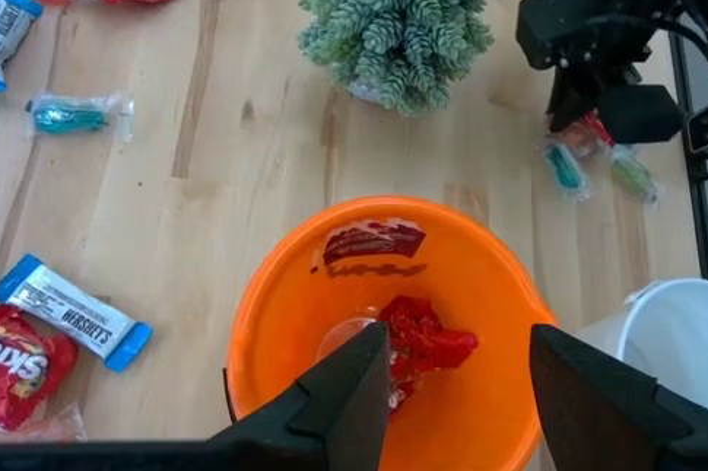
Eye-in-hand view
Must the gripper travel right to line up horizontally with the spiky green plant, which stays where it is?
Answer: No
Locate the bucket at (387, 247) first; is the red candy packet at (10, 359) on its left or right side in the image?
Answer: Left
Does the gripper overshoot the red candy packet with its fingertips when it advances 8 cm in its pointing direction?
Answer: No
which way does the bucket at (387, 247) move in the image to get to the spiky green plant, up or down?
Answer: Up
